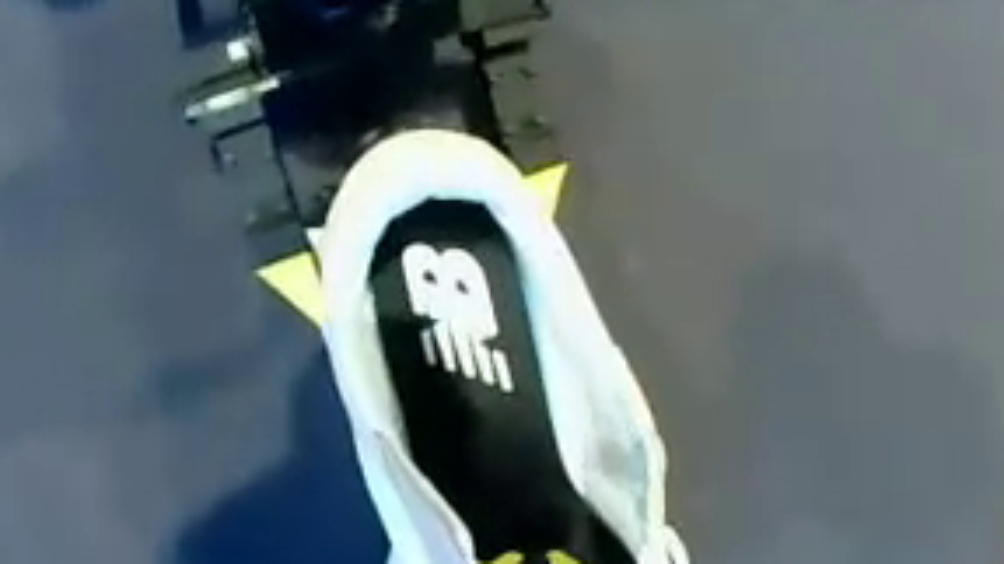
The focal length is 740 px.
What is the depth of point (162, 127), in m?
0.289
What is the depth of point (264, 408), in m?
0.293
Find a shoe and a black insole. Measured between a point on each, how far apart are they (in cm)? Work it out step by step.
Shoe: pixel (502, 422), depth: about 27.4 cm
Black insole: pixel (446, 282), depth: about 27.1 cm
Difference in the image plane: about 5.6 cm
Depth difference = 27.4 - 27.1 = 0.3 cm
Distance = sqrt(difference in the image plane^2 + depth difference^2) = sqrt(5.6^2 + 0.3^2) = 5.6 cm
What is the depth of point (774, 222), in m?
0.350
